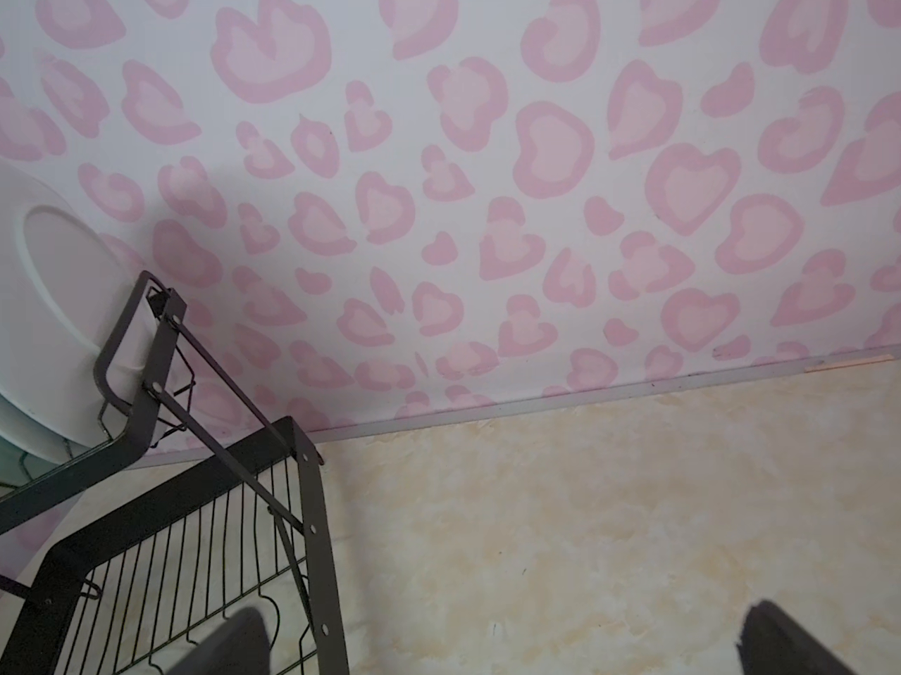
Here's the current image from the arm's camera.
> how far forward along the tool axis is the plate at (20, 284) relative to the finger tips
17.9 centimeters
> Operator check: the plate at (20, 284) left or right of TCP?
left
